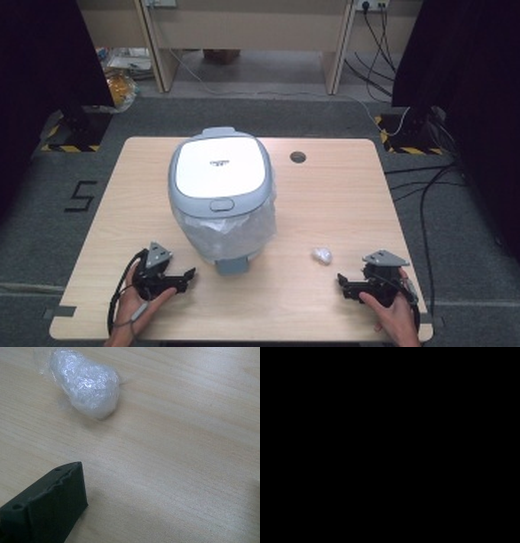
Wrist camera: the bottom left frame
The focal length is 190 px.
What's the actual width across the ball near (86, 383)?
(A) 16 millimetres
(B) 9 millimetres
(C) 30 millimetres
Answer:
C
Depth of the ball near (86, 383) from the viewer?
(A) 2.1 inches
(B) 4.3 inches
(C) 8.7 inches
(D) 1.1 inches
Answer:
B
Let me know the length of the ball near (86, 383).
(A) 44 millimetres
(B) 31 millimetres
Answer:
A
